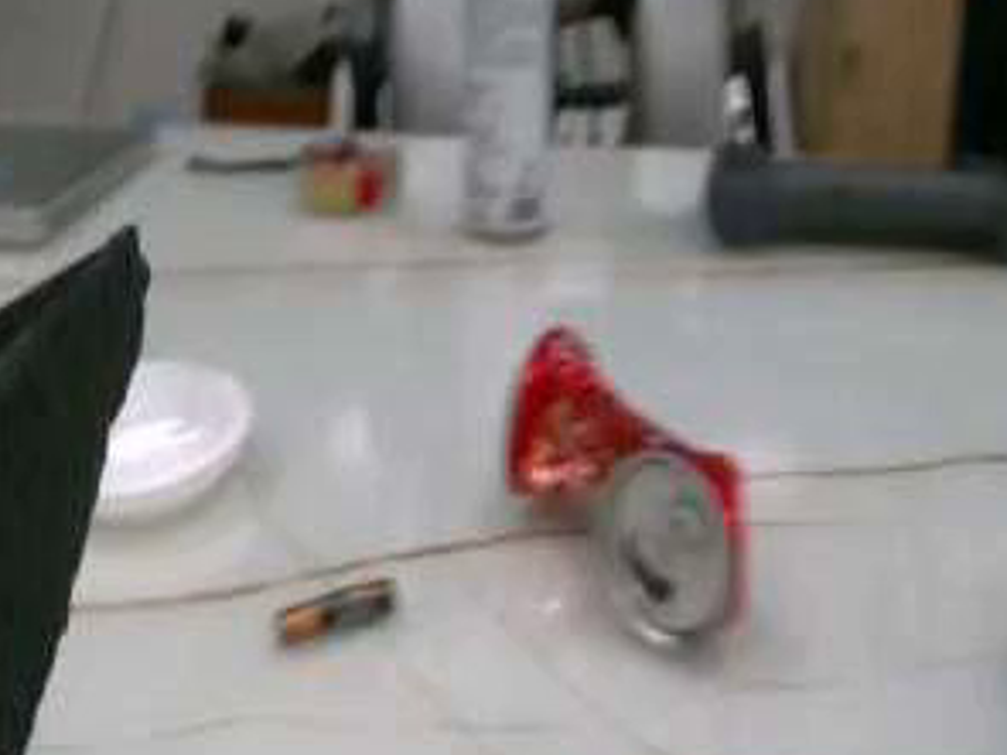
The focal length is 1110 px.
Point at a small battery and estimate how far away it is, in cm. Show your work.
Pixel: (329, 616)
Opposite edges: (277, 628), (398, 593)
Size in the image = √((398 − 277)² + (628 − 593)²) = 126 px
Physical size ≈ 4.3 cm
Depth = focal length × physical size ÷ size in the image = 1110 × 4.3 ÷ 126 = 37.9 cm
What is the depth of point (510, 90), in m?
0.670
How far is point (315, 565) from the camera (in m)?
0.425
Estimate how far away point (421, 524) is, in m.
0.448
